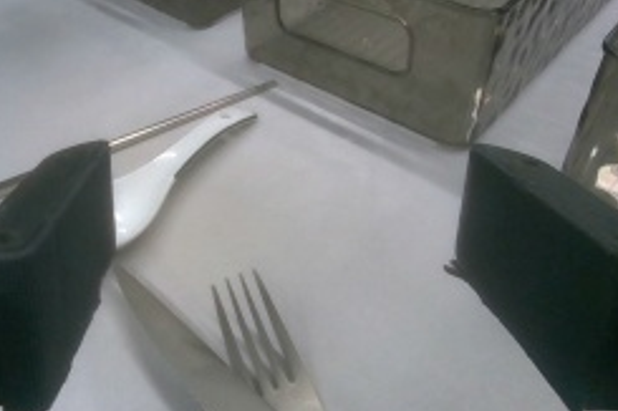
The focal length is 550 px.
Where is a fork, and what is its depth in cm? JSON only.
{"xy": [276, 376], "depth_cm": 19.0}
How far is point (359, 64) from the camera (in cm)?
28.1
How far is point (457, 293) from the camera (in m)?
0.210
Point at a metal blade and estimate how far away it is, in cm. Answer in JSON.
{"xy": [230, 407], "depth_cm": 17.1}
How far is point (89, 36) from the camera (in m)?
0.391
